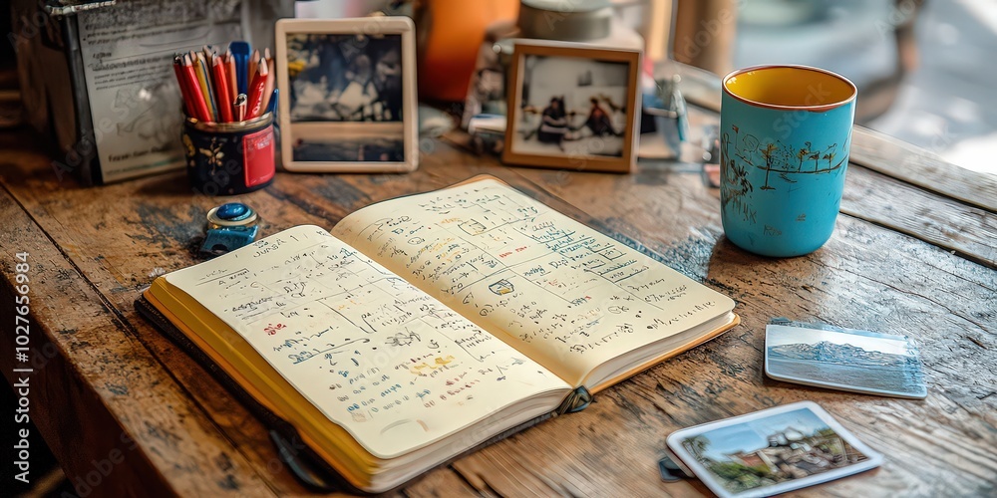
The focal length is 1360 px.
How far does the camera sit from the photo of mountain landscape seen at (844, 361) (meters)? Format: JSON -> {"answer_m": 0.699}
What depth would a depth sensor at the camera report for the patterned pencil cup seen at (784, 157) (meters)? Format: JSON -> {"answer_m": 0.767}
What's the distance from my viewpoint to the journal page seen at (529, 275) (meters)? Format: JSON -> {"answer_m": 0.739}
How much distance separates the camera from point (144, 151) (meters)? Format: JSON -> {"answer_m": 0.887}
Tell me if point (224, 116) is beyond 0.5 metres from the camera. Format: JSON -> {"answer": true}
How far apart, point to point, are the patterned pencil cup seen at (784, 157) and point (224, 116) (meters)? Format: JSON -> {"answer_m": 0.340}
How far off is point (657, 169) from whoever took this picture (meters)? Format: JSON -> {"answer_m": 0.924}
